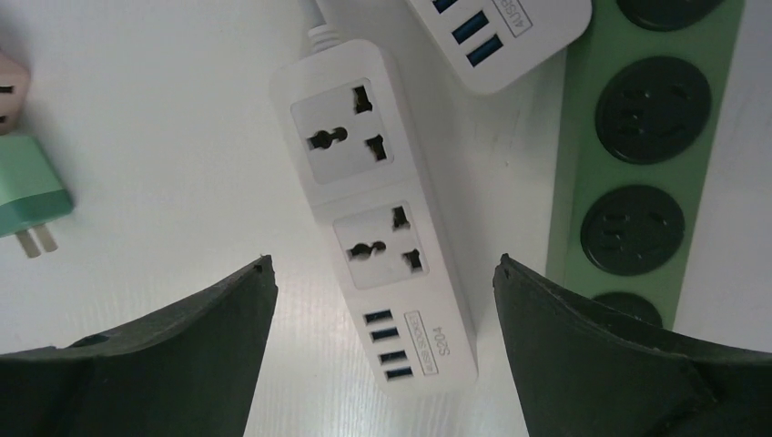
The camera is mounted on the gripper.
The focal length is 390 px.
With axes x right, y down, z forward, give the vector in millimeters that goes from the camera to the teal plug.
(-180, -9, 198)
